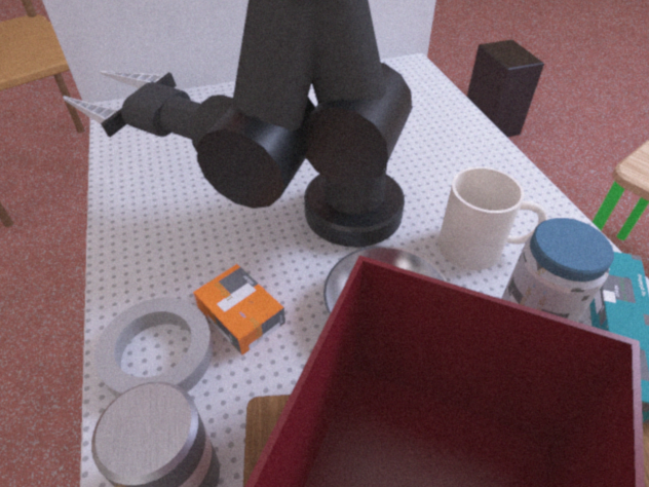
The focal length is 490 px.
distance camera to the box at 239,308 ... 51.5 centimetres
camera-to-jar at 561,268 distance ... 41.5 centimetres
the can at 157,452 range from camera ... 33.7 centimetres
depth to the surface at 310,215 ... 61.5 centimetres
